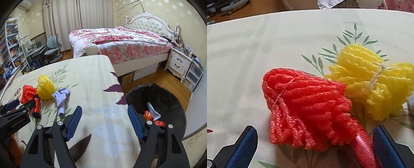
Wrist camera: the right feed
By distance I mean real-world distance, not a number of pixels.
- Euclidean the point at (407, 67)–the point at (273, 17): 25 centimeters.
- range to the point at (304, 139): 11 centimeters.
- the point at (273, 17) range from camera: 30 centimeters.
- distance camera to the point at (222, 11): 183 centimeters.
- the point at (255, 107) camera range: 17 centimeters.
